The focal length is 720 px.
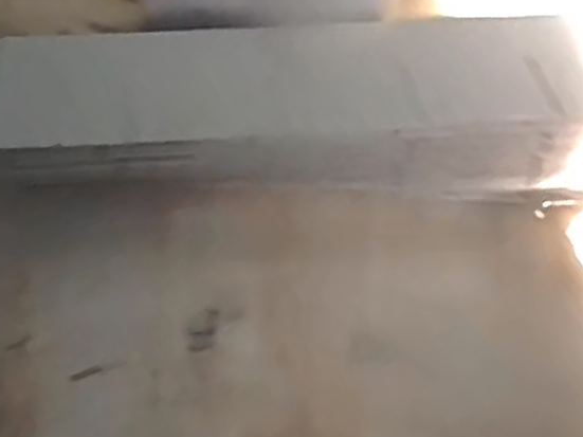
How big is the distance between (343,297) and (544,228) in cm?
19.9

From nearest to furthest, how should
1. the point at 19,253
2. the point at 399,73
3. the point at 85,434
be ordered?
1. the point at 85,434
2. the point at 19,253
3. the point at 399,73

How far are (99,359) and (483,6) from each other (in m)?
0.679

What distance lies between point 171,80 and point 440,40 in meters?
0.236

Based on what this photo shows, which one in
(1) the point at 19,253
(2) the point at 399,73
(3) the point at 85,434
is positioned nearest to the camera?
(3) the point at 85,434

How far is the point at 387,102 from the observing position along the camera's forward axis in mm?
597

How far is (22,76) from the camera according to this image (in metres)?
0.554

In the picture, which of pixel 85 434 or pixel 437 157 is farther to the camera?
pixel 437 157

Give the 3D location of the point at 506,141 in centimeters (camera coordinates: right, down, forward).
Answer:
(17.6, -6.3, 60.3)

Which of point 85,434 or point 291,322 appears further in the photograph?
point 291,322

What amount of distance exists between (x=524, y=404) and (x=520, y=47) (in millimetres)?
310

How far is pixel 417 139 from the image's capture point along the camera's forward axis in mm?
590

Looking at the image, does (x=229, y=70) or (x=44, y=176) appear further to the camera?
(x=229, y=70)

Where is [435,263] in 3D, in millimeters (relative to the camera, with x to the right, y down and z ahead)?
(119, 38, 602)

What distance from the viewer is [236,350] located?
0.541m

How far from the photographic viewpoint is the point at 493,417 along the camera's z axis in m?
0.519

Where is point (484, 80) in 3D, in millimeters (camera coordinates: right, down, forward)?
(163, -117, 624)

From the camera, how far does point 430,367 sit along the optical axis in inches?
21.15

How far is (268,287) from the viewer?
57.0cm

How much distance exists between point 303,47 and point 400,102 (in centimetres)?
9.3

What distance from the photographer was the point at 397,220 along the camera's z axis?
2.047 feet

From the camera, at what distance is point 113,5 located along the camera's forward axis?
75.2cm

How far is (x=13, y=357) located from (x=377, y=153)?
0.321m
